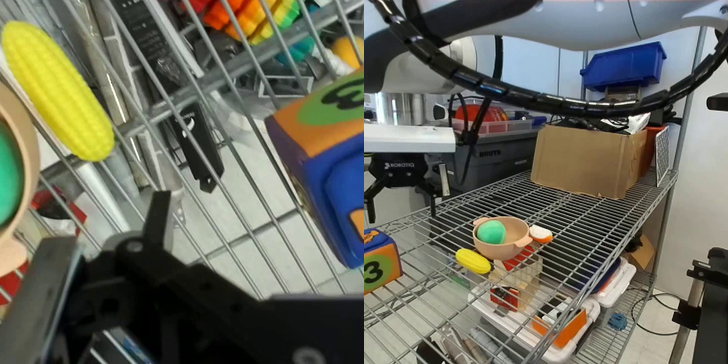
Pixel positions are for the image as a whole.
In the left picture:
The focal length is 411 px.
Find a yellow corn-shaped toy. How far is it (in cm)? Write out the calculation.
Pixel: (57, 91)
Edges: (9, 21), (104, 158)
Size in the image = √((104 − 9)² + (158 − 21)²) = 167 px
Physical size ≈ 9.1 cm
Depth = focal length × physical size / size in the image = 411 × 9.1 / 167 = 22.4 cm
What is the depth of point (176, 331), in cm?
9.8
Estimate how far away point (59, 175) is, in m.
0.28
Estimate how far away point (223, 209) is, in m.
1.06
